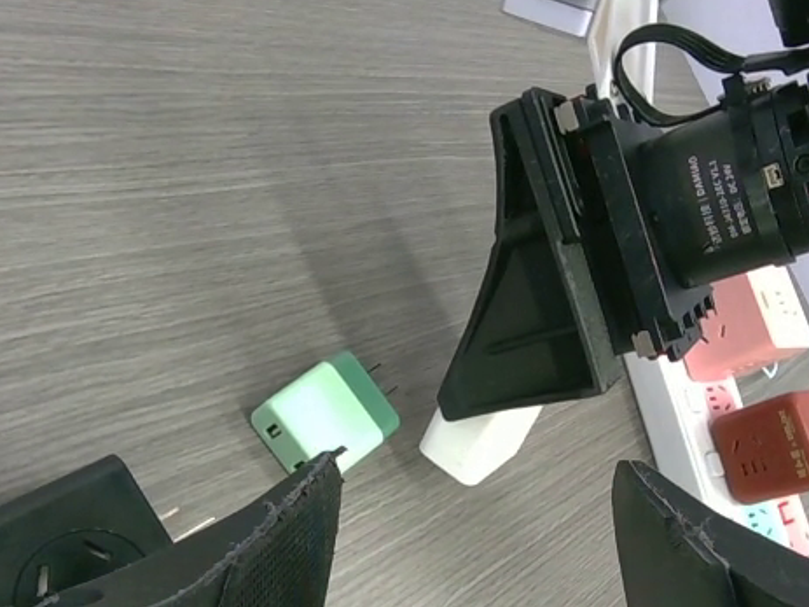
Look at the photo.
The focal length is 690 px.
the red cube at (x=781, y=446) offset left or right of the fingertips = 17 cm to the right
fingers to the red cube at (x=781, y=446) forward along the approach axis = 14 cm
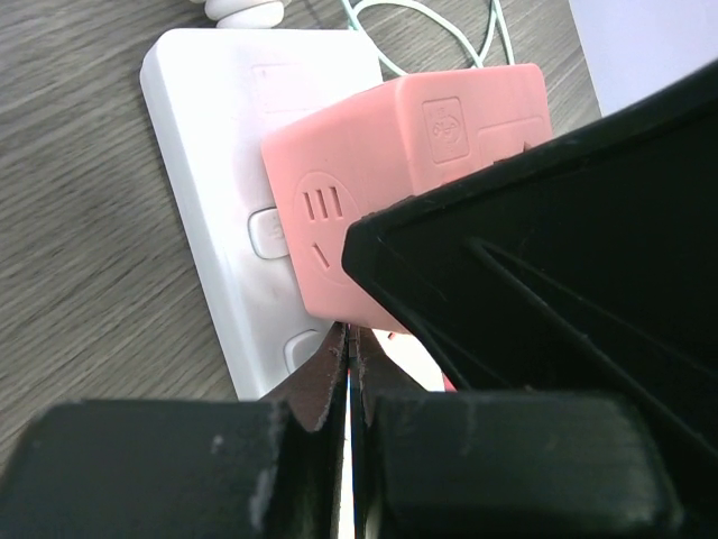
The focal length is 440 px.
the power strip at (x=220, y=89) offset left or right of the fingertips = 4 cm to the left
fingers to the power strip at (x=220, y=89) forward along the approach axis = 4 cm
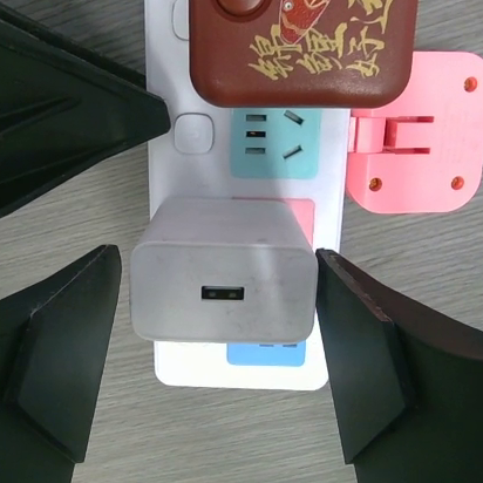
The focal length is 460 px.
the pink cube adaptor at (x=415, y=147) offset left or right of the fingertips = 8 cm to the right
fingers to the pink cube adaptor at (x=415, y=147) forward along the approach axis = 5 cm
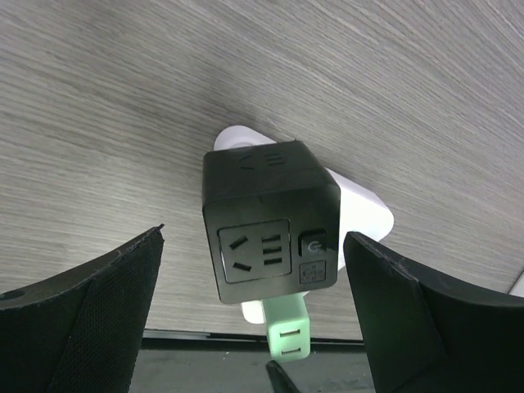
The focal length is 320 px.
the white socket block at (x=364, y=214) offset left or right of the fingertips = 7 cm to the right
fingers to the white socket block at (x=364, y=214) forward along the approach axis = 5 cm
